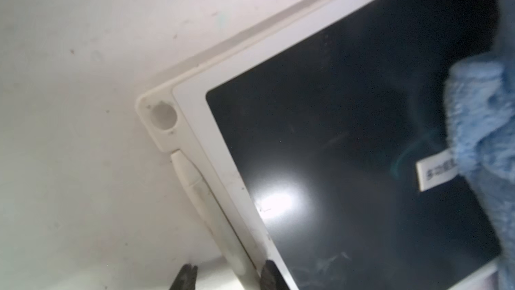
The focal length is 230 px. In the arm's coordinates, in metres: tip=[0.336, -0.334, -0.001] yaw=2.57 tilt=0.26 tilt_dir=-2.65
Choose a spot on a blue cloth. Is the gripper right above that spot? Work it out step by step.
Blue cloth: at (497, 83)
Spot straight below the gripper: (228, 272)
Error right in the image ≈ 0.103 m
Error up in the image ≈ 0.071 m
Image right, in the arm's axes = (cos(yaw), sin(yaw)) = (cos(2.57), sin(2.57)) = (-0.841, 0.541)
Image up, in the arm's axes = (-sin(yaw), cos(yaw)) = (-0.541, -0.841)
Move = error right · image right + error up · image up = 0.103 · (-0.841, 0.541) + 0.071 · (-0.541, -0.841) = (-0.125, -0.004) m
Target = tip + move = (0.336, -0.334) + (-0.125, -0.004) = (0.211, -0.338) m
Distance to move = √((-0.125)² + (-0.004)²) = 0.125 m
Lined up (within 0.02 m)? 0.125 ≥ 0.02, so no
